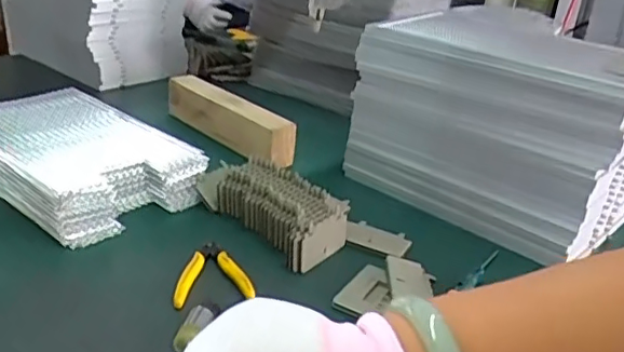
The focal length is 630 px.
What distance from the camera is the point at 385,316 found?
11.72 inches

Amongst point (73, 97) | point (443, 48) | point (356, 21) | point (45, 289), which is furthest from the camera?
point (356, 21)

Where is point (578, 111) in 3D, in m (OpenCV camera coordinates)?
(0.279, -0.067, 0.659)

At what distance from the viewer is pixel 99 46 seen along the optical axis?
1.123m

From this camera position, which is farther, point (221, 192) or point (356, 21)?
point (356, 21)

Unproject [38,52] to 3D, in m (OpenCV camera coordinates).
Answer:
(-0.551, -0.249, 1.266)

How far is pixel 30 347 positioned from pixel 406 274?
367 mm

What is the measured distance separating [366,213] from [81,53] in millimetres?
624

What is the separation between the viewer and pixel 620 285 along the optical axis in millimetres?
289

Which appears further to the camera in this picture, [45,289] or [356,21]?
[356,21]

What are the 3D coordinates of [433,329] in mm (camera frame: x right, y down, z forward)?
(55, 69, 283)

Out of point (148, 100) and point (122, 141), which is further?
point (148, 100)

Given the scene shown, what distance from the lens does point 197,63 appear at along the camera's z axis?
1.230 m

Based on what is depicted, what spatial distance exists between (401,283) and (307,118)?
56.0cm

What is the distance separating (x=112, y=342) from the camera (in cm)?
56.3

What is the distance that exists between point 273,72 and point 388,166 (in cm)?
50.6

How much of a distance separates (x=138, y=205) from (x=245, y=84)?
54.9 centimetres

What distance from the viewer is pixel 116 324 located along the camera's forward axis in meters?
0.586

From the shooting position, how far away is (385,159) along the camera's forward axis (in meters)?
0.849

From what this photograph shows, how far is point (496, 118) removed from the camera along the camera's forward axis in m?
0.720

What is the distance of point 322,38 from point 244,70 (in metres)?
0.194

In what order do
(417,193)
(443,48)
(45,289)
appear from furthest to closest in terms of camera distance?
(417,193) → (443,48) → (45,289)

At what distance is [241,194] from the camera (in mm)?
756
